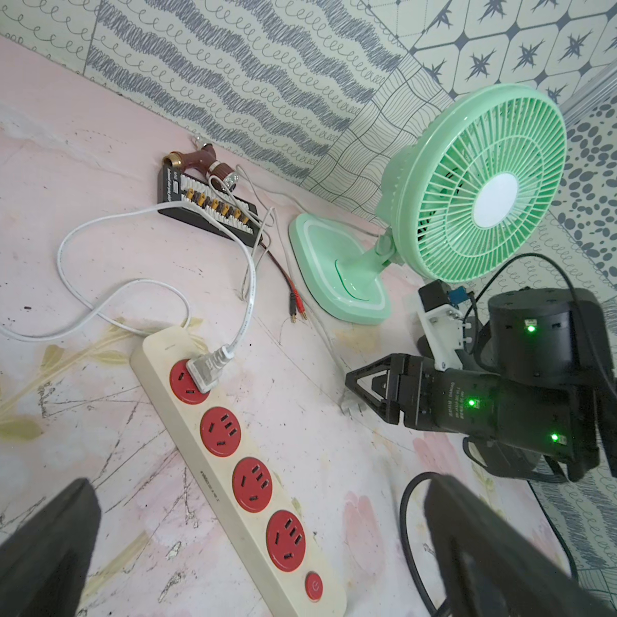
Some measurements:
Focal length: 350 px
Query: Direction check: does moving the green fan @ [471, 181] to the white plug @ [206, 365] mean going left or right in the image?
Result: Left.
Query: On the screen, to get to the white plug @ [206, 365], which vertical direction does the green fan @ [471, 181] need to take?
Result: Down.
